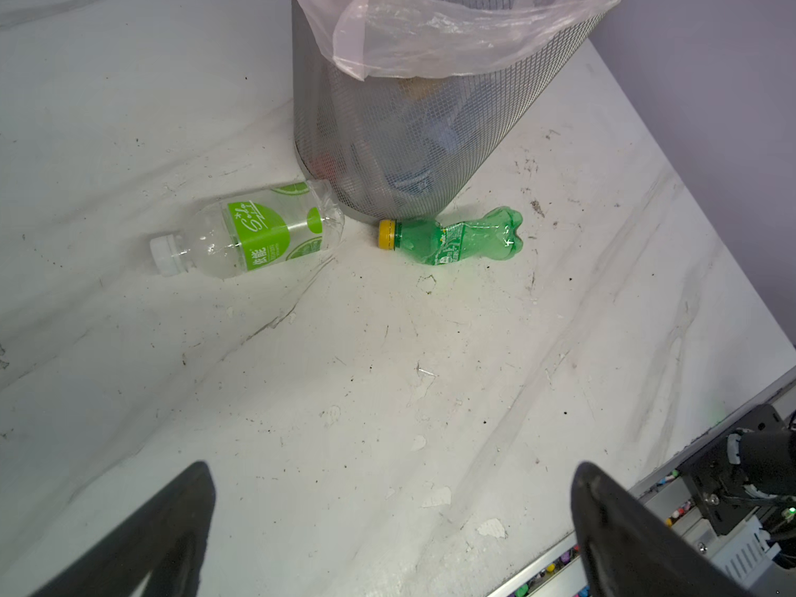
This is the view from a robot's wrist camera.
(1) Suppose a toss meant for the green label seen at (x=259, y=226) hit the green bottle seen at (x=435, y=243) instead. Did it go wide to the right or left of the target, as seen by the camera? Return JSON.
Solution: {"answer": "right"}
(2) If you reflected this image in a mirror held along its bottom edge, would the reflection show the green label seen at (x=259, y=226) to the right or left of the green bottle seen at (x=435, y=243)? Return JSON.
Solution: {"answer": "left"}
